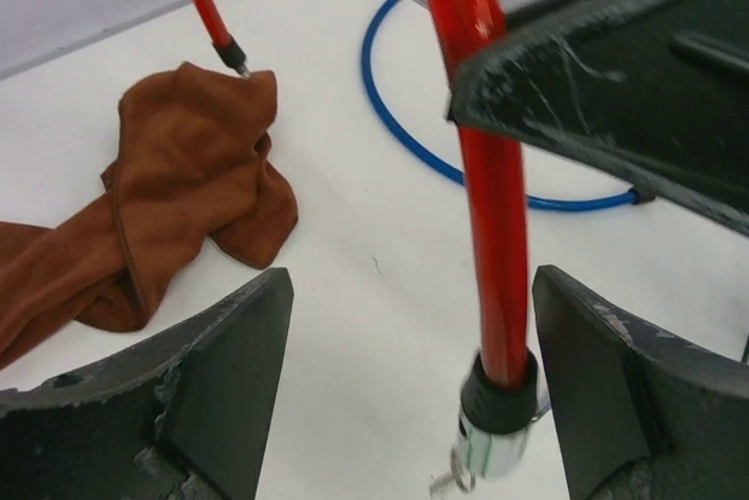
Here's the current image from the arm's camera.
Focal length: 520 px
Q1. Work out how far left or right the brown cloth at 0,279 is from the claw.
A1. 28.7 cm left

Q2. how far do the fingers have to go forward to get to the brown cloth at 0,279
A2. 11.2 cm

